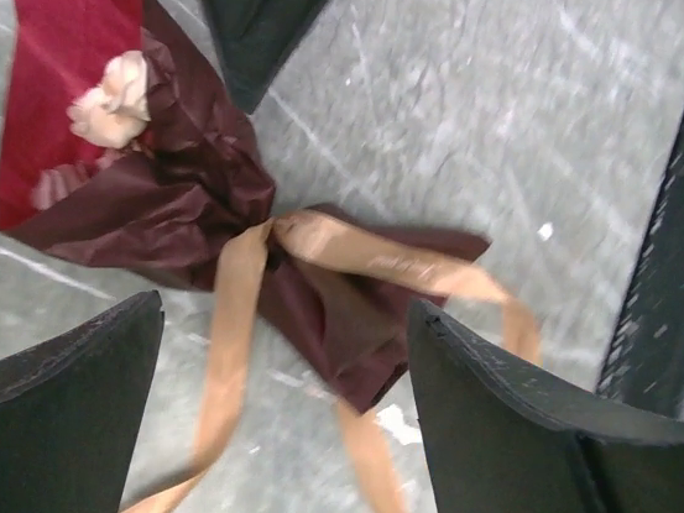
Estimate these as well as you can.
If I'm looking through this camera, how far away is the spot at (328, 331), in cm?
29.1 centimeters.
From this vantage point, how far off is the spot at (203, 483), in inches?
13.3 inches.
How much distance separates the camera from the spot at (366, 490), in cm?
35.5 centimeters.
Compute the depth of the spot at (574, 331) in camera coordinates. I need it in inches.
15.6 inches.
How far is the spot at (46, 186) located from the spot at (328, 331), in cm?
18.7 centimeters.
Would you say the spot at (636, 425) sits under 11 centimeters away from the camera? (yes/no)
Yes.
